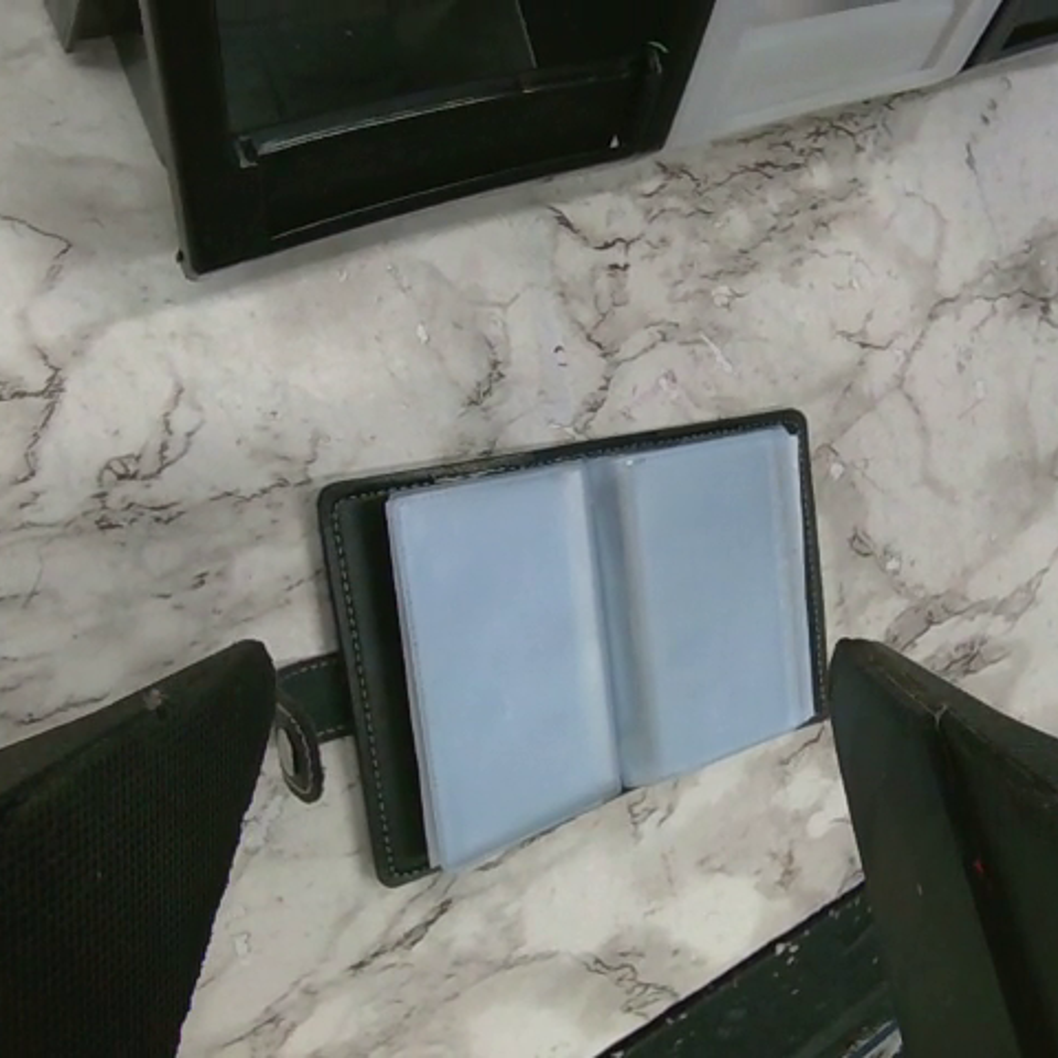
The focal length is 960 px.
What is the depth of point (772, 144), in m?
0.30
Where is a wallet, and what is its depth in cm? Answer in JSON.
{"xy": [578, 583], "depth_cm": 25.9}
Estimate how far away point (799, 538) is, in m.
0.30
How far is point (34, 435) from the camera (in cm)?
19.6
